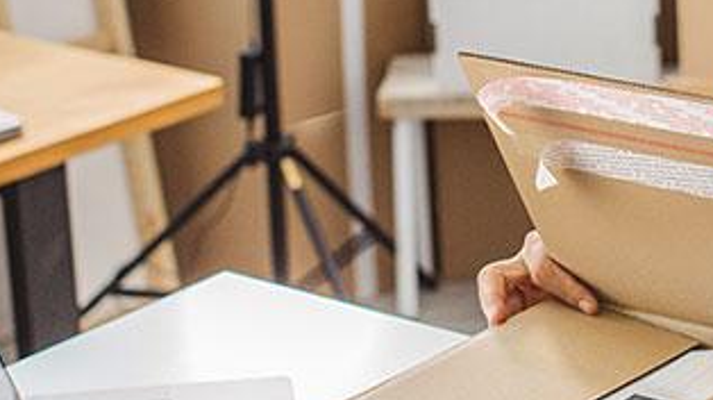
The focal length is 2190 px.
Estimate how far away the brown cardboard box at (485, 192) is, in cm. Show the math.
Opposite edges: (463, 120), (473, 279)
Actual size: about 30.9 cm
Apparent size = sqrt((473 - 463)^2 + (279 - 120)^2) = 159 px
Depth = focal length * actual size / apparent size = 2190 * 30.9 / 159 = 425.6 cm
